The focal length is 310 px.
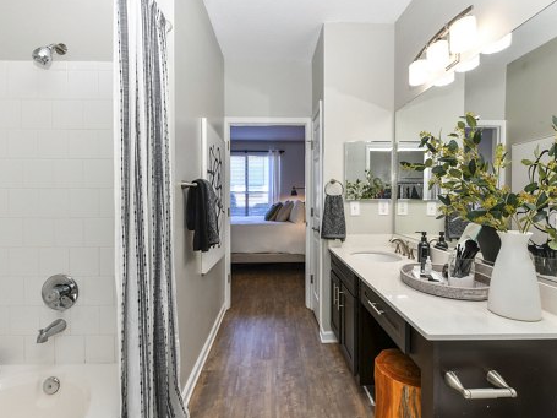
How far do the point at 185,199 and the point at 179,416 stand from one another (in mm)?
1178

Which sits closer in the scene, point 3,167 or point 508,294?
point 508,294

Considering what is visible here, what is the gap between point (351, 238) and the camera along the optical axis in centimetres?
256

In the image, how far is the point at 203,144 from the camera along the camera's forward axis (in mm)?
2248

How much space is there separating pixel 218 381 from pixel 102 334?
84 centimetres

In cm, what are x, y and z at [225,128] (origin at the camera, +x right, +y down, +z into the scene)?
(-56, -86, 324)

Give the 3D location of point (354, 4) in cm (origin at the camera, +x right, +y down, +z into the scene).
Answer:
(58, -156, 228)

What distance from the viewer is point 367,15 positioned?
2433 mm

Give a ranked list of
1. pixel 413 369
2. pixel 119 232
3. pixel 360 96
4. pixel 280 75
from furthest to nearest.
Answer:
1. pixel 280 75
2. pixel 360 96
3. pixel 413 369
4. pixel 119 232

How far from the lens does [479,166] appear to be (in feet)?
4.00

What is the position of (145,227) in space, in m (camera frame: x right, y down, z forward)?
(-0.53, 0.07, 1.21)

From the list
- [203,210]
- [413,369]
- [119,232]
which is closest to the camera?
[119,232]

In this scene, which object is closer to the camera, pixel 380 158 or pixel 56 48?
pixel 56 48

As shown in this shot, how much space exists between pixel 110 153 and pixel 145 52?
0.60 meters

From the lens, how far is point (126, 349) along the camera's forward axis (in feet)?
3.78

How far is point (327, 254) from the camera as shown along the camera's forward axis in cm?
267

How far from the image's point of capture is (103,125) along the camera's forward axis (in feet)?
5.21

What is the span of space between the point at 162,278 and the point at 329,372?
4.68 ft

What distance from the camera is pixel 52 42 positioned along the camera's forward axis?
61.9 inches

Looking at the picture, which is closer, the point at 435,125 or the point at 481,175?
the point at 481,175

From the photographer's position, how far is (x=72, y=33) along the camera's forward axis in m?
1.57

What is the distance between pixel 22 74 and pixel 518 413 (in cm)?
255

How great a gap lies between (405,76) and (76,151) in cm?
229
